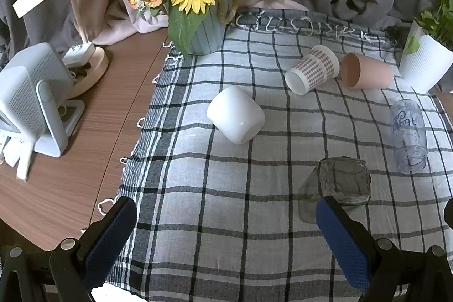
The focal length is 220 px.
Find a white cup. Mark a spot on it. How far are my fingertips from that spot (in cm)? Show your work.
Where the fingertips would meet: at (225, 193), depth: about 13.1 cm
White cup: at (233, 112), depth: about 29.5 cm
Ahead = object depth - fingertip depth = 29.5 - 13.1 = 16.4 cm
Right of the fingertips: about 1.0 cm
Down from the fingertips: about -6.7 cm
Total distance = sqrt(ahead^2 + right^2 + down^2) = sqrt(16.4^2 + 1.0^2 + (-6.7)^2) = 17.7 cm
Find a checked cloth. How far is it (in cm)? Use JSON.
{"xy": [219, 239], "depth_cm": 25.7}
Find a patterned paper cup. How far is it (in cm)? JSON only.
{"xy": [318, 67], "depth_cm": 34.8}
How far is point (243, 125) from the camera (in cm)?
29.3
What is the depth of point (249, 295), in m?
0.214
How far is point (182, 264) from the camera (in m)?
0.240
